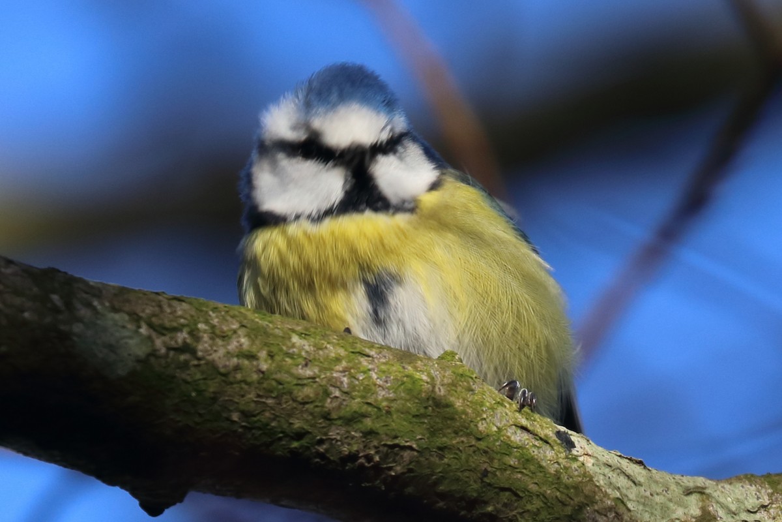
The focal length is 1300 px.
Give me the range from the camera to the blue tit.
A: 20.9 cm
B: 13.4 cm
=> A
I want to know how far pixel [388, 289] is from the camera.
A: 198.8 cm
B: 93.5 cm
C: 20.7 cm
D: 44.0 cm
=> C
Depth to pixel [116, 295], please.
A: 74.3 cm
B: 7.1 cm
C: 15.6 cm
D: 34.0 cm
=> C
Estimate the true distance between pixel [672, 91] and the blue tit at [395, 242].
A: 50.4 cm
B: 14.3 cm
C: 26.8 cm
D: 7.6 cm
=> D
